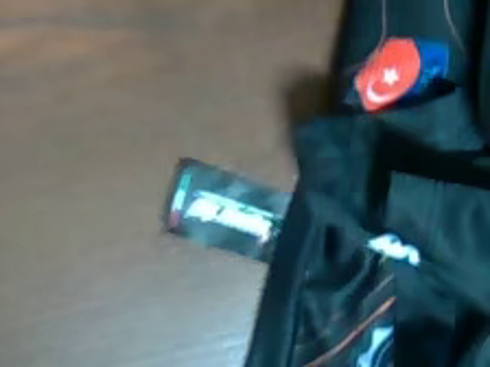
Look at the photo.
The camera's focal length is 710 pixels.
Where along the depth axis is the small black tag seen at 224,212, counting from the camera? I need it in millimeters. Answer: The camera is 289 mm from the small black tag seen at 224,212.
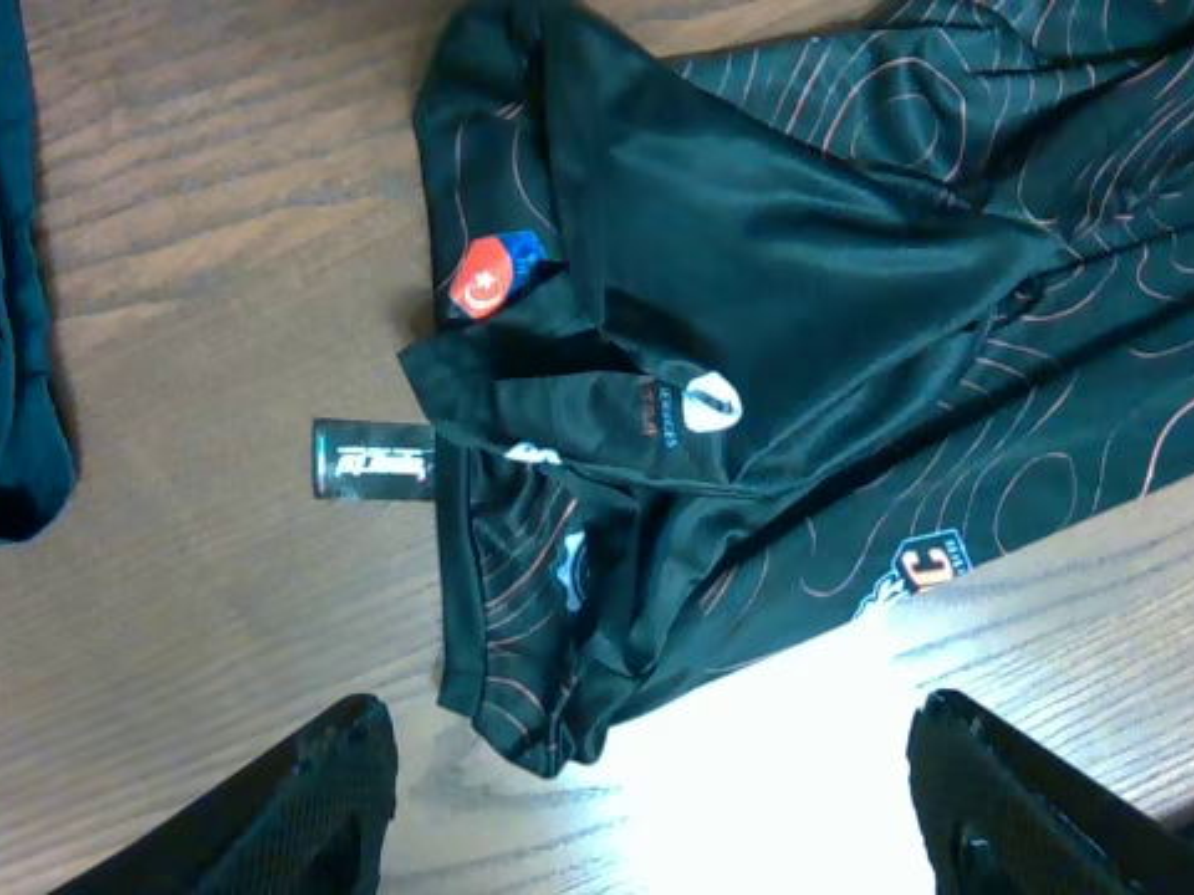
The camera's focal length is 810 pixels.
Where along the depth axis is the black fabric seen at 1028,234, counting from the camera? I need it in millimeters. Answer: The camera is 297 mm from the black fabric seen at 1028,234.
